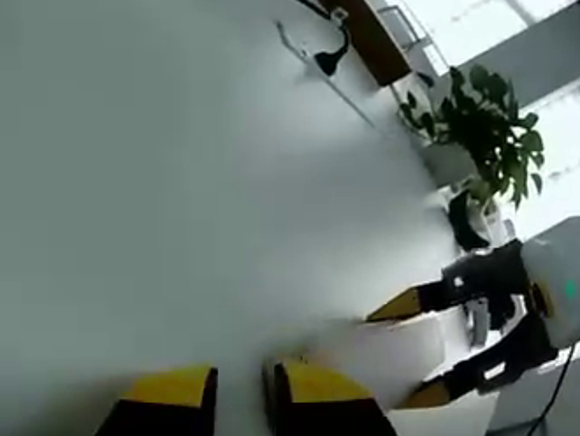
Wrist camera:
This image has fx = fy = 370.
Give the 3D distance separating the spot at [44, 83] and the spot at [190, 41]. (Unit: metres)

Around 0.133 m

What distance is the spot at [44, 83] from the camera at in metres?

Around 0.128 m

From this vantage point, how far off is the spot at [477, 297] in metres?

Around 0.251 m

Is the camera more than 0.14 m away from the spot at [190, 41]?

Yep

Is the spot at [201, 225] or is the spot at [512, 429] the farther one from the camera?

The spot at [512, 429]

What is the Euclidean distance between the spot at [566, 243] and the spot at [512, 429] in metres?

Around 1.503 m

When you look at this picture and think about how far things are from the camera, which would you say is nearer, the spot at [566, 243] or the spot at [573, 115]?

The spot at [566, 243]

Checking: how far is the spot at [201, 225] from the spot at [477, 297] in metres?

Around 0.206 m

